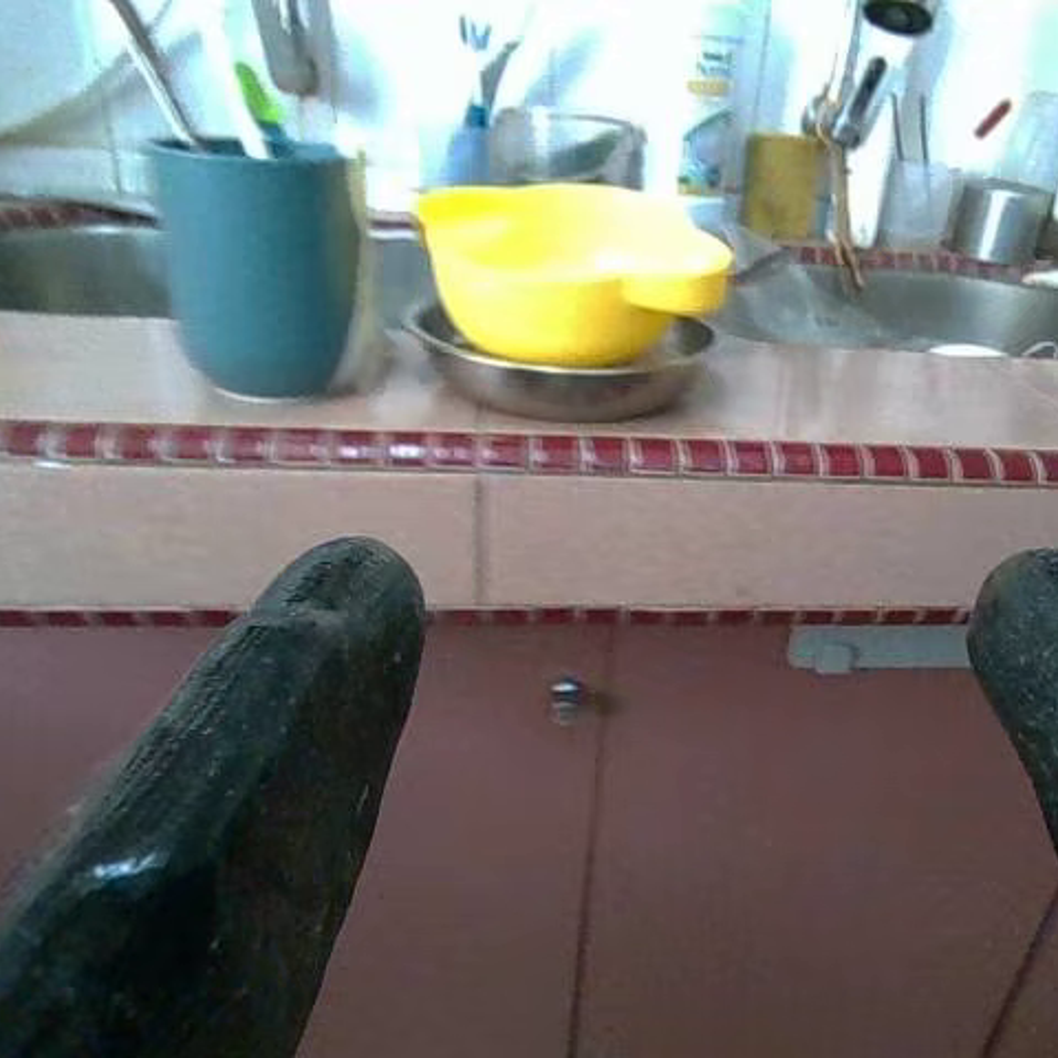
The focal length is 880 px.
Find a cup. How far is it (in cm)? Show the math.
Position in the image: (270, 254)
Edges: (255, 160), (291, 397)
Size in pixels = √((291 - 255)² + (397 - 160)²) = 240 px
Actual size ≈ 9.1 cm
Distance from the camera = focal length × actual size / size in pixels = 880 × 9.1 / 240 = 33.4 cm
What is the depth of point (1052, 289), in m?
0.763
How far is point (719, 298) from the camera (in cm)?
34.0
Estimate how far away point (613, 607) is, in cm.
37.8
